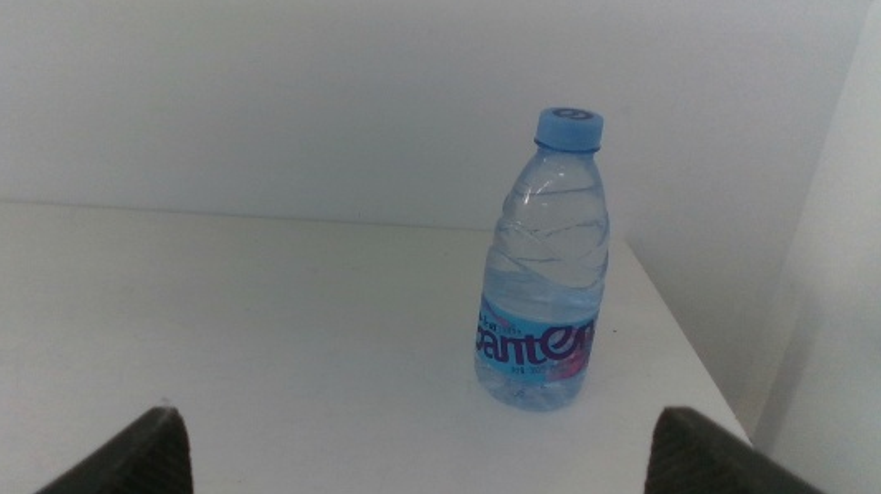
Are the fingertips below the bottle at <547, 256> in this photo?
Yep
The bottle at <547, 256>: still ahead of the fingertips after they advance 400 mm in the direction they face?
Nope
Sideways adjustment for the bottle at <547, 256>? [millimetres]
Right by 75 mm
